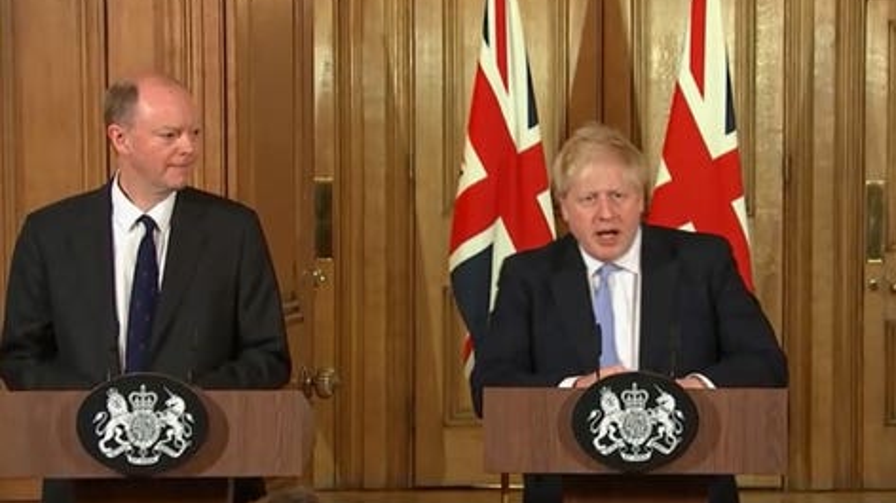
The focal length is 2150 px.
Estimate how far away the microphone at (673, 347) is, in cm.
433.2
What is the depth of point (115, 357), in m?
4.17
